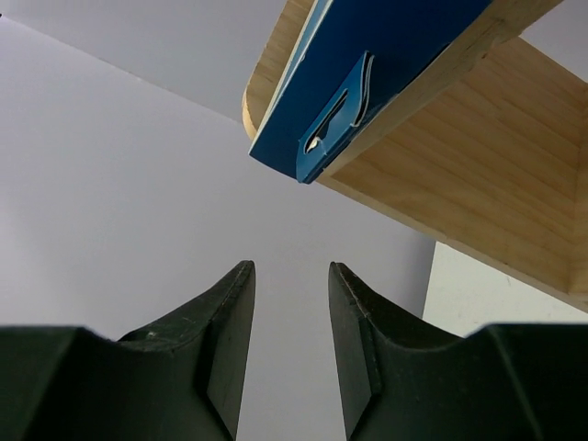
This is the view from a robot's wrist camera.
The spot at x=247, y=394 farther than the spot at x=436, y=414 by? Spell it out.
Fifty-seven centimetres.
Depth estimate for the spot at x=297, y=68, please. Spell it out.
Twelve centimetres.
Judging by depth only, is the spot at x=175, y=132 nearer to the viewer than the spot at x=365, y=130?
No.
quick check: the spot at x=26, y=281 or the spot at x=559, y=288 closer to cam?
The spot at x=559, y=288.
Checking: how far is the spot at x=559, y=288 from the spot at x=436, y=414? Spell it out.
Twenty-seven centimetres.
